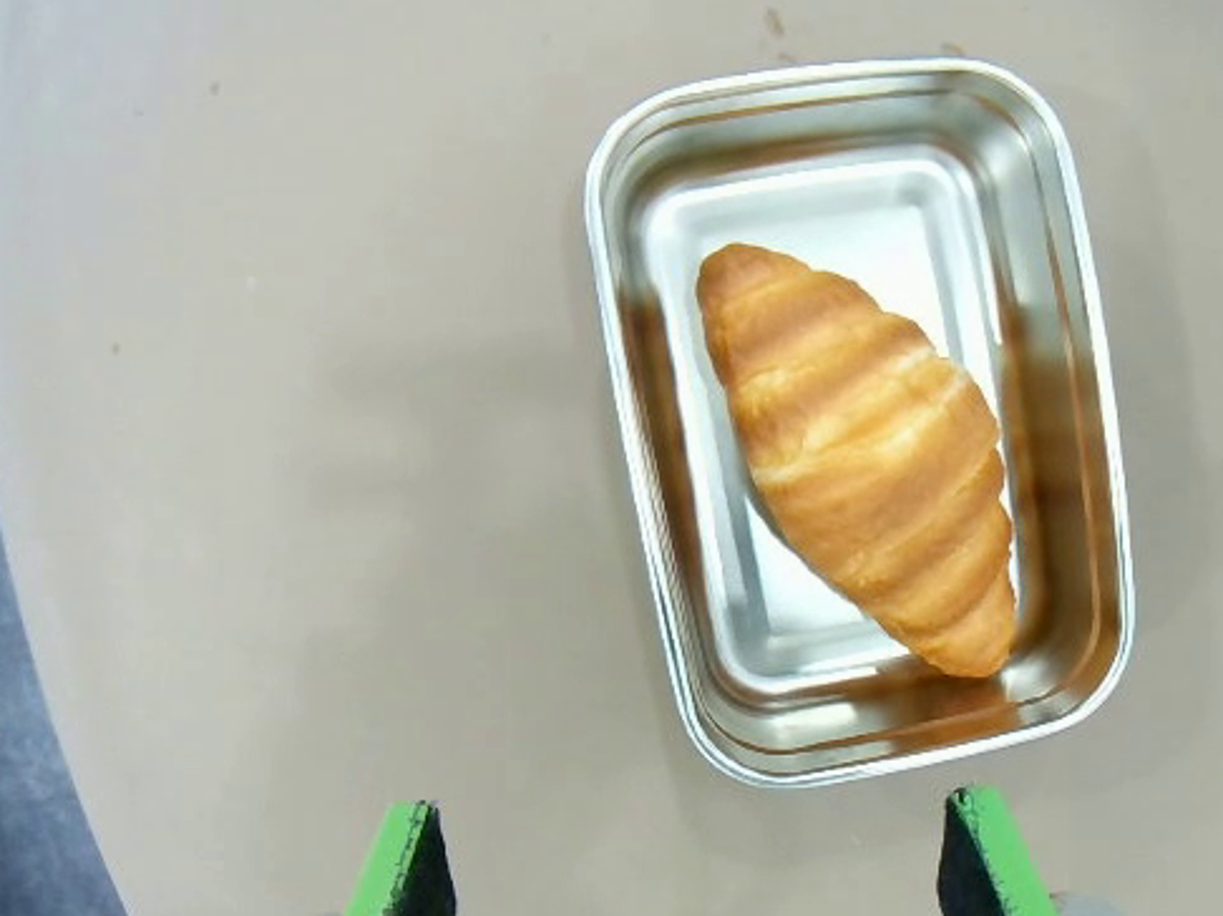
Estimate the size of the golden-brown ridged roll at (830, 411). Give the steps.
Actual size ≈ 13.4 cm
Opposite edges: (699, 280), (1012, 593)
Size in the image = √((1012 - 699)² + (593 - 280)²) = 443 px
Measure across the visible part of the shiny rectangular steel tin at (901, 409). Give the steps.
Actual size ≈ 14.0 cm
Opposite edges: (627, 455), (1108, 375)
Size in the image = √((1108 - 627)² + (455 - 375)²) = 488 px
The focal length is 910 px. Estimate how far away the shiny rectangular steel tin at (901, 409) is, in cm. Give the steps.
Distance from the camera = focal length · actual size / size in the image = 910 · 14.0 / 488 = 26.1 cm
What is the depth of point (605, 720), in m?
0.298
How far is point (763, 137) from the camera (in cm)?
25.4
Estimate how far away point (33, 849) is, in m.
1.235
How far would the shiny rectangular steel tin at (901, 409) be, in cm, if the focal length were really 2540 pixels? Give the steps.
Distance from the camera = focal length · actual size / size in the image = 2540 · 14.0 / 488 = 72.9 cm
